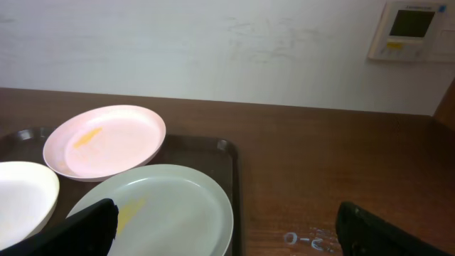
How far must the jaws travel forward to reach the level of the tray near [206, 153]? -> Estimated 28.1 cm.
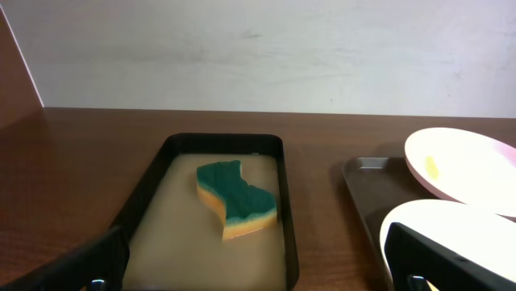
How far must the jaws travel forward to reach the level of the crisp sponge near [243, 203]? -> Estimated 18.2 cm.
